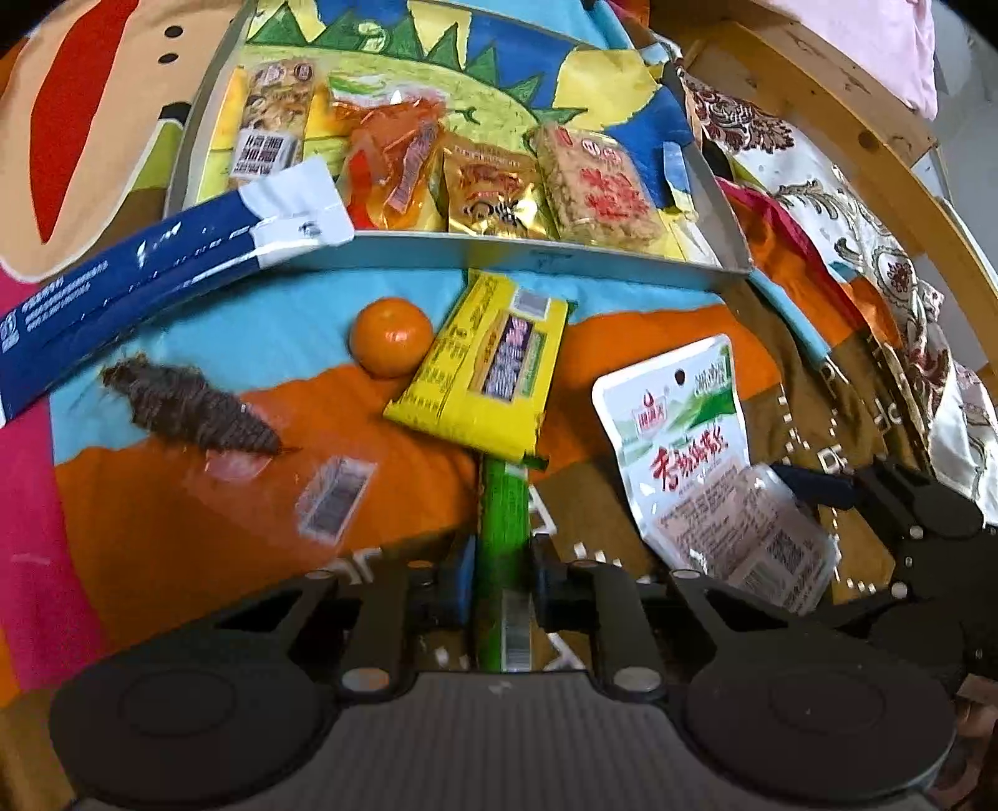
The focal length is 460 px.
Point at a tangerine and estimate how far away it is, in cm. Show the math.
Pixel: (390, 337)
Edges: (367, 374), (411, 302)
Apparent span = √((411 − 367)² + (374 − 302)²) = 84 px
Actual span ≈ 3.4 cm
Depth = focal length × actual span / apparent span = 460 × 3.4 / 84 = 18.6 cm
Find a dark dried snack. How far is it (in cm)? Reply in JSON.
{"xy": [188, 406], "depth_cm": 13.5}
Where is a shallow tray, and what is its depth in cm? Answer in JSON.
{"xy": [562, 253], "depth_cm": 22.0}
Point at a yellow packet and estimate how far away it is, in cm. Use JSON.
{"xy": [487, 369], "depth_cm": 17.7}
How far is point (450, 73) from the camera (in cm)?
26.4
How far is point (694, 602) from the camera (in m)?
0.080
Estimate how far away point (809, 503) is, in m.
0.205
